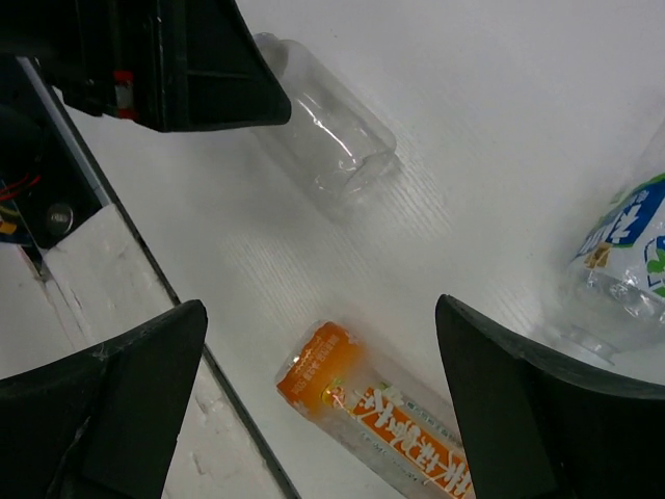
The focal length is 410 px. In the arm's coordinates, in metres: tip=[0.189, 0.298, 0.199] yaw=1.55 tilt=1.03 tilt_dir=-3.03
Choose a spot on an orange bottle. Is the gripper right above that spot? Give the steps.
Orange bottle: pixel (374, 411)
Going straight down, the gripper lands at: (375, 309)
Error right in the picture ≈ 0.004 m
Error up in the picture ≈ -0.063 m
Picture right, in the arm's axes = (cos(yaw), sin(yaw)) = (cos(1.55), sin(1.55)) = (0.021, 1.000)
Picture up, in the arm's axes = (-sin(yaw), cos(yaw)) = (-1.000, 0.021)
Move = error right × picture right + error up × picture up = 0.004 × (0.021, 1.000) + (-0.063) × (-1.000, 0.021) = (0.063, 0.003) m
Goal = tip + move = (0.189, 0.298) + (0.063, 0.003) = (0.252, 0.301) m
Distance to move = √(0.063² + 0.003²) = 0.063 m
Lined up (within 0.02 m)? 0.063 ≥ 0.02, so no
